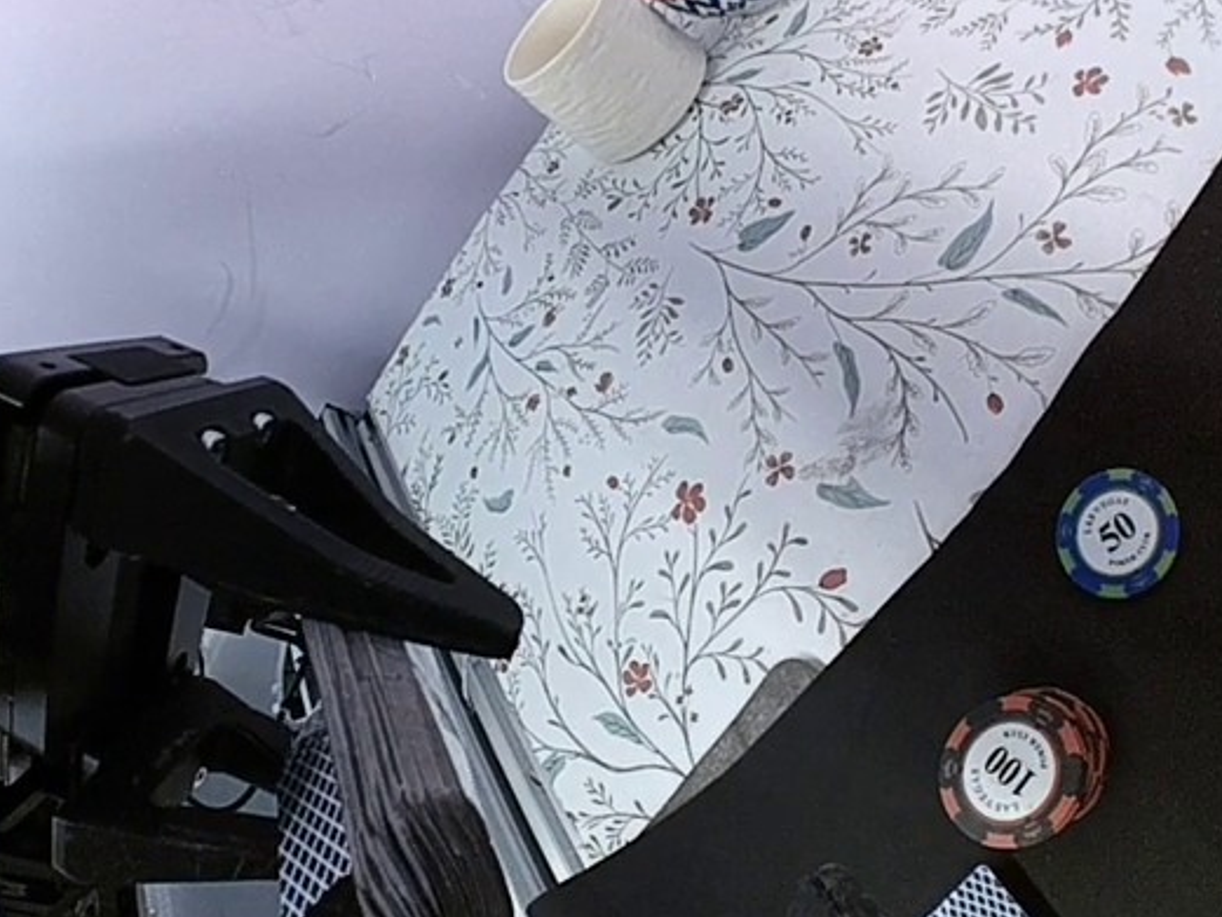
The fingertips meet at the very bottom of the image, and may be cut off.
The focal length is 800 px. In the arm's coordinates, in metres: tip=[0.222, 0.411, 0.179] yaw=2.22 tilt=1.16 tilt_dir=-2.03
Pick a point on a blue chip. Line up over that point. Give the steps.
Blue chip: at (1119, 519)
Spot straight below the gripper: (988, 875)
Offset right in the image ~ 0.062 m
Offset up in the image ~ 0.092 m
Image right, in the arm's axes = (cos(yaw), sin(yaw)) = (cos(2.22), sin(2.22)) = (-0.605, 0.797)
Image up, in the arm's axes = (-sin(yaw), cos(yaw)) = (-0.797, -0.605)
Move = offset right * image right + offset up * image up = 0.062 * (-0.605, 0.797) + 0.092 * (-0.797, -0.605) = (-0.111, -0.006) m
New position = tip + move = (0.222, 0.411) + (-0.111, -0.006) = (0.111, 0.405) m
Distance to move = sqrt((-0.111)**2 + (-0.006)**2) = 0.111 m
Already lined up (within 0.02 m)? 0.111 >= 0.02, so no
